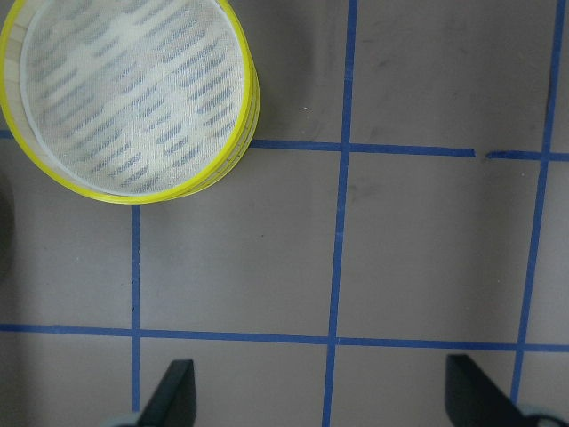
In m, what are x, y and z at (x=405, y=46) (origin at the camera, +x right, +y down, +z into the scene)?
(0.131, -0.185, 0.462)

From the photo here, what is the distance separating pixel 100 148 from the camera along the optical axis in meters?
0.391

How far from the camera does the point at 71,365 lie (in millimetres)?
515

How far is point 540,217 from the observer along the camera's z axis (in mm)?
491

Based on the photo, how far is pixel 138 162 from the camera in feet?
1.291

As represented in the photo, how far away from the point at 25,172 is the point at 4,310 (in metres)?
0.175

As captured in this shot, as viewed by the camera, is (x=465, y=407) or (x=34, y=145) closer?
(x=465, y=407)

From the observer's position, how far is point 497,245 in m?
0.495

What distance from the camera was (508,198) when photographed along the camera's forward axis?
487mm

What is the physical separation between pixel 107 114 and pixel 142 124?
1.35 inches

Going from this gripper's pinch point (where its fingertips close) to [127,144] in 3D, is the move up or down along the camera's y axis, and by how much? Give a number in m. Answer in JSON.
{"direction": "up", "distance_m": 0.123}

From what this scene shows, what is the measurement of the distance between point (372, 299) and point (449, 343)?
4.50 inches

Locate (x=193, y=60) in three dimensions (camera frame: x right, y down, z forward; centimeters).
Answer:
(-9.0, -14.0, 38.1)

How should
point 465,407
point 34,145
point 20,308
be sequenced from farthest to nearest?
point 20,308
point 34,145
point 465,407

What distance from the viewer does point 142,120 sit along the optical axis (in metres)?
0.389

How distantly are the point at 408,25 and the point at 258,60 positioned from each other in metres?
0.173

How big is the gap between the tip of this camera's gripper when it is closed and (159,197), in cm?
25.0

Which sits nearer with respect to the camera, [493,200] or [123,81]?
[123,81]

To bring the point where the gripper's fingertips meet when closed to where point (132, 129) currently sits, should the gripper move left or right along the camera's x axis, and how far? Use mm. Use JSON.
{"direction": "left", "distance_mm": 161}

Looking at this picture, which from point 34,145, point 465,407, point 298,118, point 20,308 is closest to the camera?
point 465,407

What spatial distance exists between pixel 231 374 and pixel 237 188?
23.6 cm

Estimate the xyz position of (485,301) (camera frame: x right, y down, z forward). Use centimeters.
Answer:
(24.1, 11.1, 50.5)

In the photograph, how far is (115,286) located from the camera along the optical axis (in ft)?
1.643

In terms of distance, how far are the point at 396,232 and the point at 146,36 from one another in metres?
0.339

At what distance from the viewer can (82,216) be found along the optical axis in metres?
0.489

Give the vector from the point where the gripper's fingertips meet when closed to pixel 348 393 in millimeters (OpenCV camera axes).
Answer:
(63, 172, 362)

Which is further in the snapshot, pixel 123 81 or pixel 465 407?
pixel 123 81
